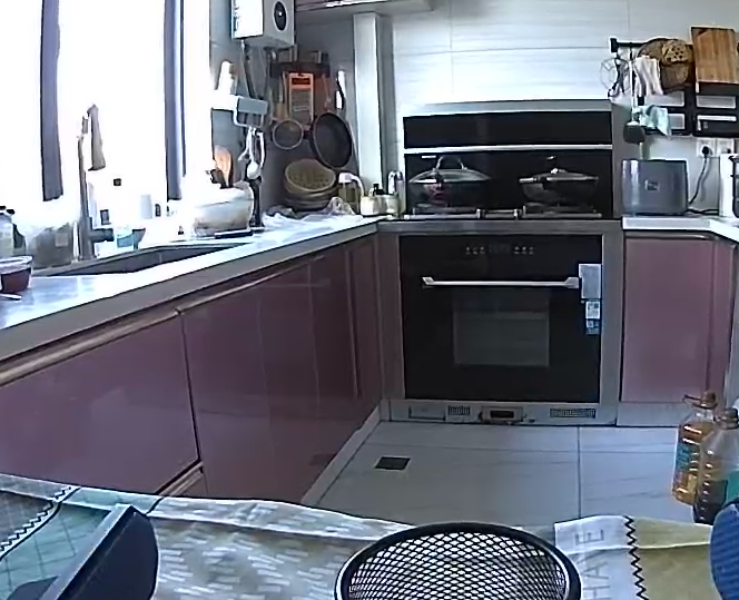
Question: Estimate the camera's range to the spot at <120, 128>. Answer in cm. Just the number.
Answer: 218.0

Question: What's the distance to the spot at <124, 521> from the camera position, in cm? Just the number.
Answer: 9.9

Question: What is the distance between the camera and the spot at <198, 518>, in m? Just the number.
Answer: 0.466

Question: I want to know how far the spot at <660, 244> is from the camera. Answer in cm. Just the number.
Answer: 229.1

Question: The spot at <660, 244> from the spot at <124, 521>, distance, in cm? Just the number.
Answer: 245.4

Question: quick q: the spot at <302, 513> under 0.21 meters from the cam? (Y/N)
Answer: N

